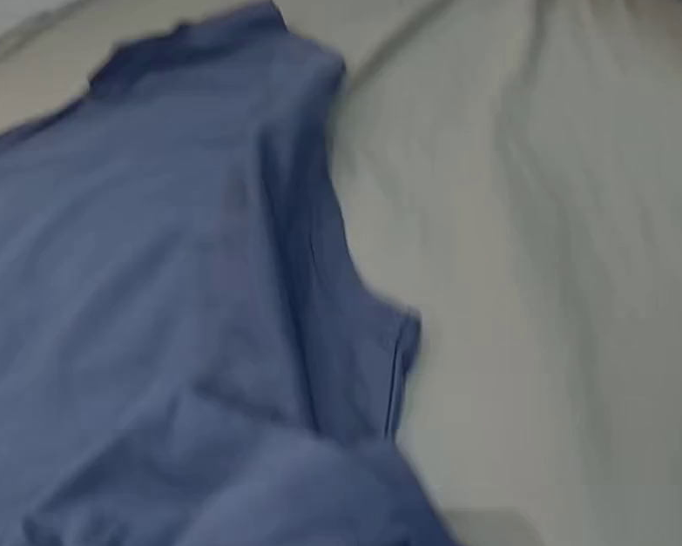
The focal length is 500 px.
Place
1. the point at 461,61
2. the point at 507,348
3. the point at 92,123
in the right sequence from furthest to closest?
the point at 92,123 > the point at 461,61 > the point at 507,348

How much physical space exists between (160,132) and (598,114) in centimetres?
27.0

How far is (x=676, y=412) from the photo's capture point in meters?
0.144

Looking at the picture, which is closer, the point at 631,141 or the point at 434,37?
the point at 631,141

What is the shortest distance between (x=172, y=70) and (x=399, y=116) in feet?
0.698

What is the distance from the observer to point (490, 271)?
0.638 ft

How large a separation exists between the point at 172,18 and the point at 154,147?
30.3 centimetres

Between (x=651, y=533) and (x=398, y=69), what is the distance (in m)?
0.300

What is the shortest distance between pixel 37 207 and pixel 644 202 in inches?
13.71

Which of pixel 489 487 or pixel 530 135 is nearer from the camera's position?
pixel 489 487

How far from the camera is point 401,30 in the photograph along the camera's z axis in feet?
1.216

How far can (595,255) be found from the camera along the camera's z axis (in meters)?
0.194

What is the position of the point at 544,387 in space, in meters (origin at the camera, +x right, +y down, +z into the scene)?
(0.070, 0.036, 0.157)

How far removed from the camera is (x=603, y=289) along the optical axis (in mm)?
182

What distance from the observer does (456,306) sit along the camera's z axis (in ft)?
0.607

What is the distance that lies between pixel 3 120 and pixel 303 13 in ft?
1.029

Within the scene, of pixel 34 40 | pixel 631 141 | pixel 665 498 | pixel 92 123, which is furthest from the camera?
pixel 34 40

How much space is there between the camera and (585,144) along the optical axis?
0.812ft

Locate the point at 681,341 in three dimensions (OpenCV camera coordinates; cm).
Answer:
(13.1, 1.7, 16.3)

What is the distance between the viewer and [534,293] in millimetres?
185

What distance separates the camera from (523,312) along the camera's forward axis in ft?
0.588

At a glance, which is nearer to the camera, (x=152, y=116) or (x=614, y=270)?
(x=614, y=270)

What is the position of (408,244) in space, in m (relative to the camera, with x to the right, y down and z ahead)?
(0.028, -0.013, 0.209)
